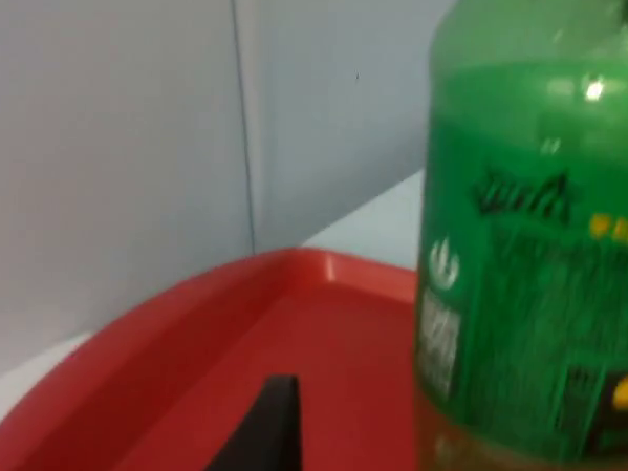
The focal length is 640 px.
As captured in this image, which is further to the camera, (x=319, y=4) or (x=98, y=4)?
(x=319, y=4)

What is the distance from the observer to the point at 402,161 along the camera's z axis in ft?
1.755

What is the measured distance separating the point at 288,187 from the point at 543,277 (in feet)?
1.065

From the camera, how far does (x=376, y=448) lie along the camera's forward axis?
9.48 inches

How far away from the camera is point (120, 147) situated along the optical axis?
0.970 ft

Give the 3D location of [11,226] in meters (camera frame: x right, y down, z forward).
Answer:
(-0.123, -0.004, 0.264)

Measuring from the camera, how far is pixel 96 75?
0.274 metres

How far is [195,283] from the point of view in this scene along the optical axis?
29.1cm

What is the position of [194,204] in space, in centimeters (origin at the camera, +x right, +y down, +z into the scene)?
(-6.5, -1.7, 34.9)

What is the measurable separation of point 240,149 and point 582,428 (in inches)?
11.15

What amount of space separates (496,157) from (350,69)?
0.346m

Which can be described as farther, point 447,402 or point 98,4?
point 98,4

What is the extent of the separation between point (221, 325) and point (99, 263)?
0.230 feet

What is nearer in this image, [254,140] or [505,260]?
[505,260]

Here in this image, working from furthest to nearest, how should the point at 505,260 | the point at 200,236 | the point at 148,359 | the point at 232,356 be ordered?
the point at 200,236, the point at 232,356, the point at 148,359, the point at 505,260

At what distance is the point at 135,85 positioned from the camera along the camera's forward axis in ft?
0.957

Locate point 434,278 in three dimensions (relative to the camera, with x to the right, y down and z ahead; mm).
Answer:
(21, 8, 113)

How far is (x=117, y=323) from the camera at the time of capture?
10.29 inches

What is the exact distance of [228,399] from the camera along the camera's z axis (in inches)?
10.40

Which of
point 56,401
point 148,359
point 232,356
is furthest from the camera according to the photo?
point 232,356

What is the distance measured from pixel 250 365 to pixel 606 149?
0.718 feet

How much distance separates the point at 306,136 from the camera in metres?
0.413

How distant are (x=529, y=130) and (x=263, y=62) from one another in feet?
0.922
